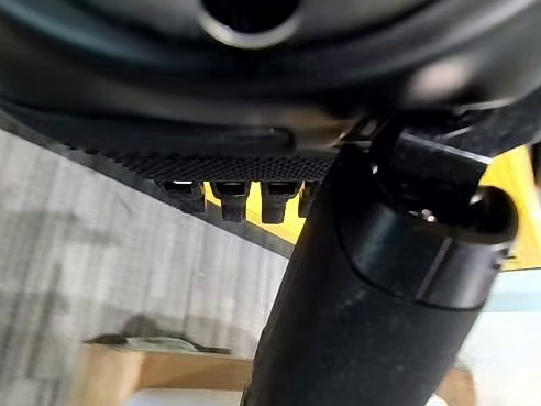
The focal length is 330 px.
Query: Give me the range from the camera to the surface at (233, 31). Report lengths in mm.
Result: 52 mm
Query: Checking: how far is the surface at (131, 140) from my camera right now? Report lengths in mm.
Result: 67 mm
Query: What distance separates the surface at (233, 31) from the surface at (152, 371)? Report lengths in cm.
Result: 48.5 cm
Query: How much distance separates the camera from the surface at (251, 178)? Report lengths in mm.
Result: 102 mm
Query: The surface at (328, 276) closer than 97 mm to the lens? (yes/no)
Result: Yes
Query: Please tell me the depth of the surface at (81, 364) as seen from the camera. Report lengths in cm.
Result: 52.4 cm
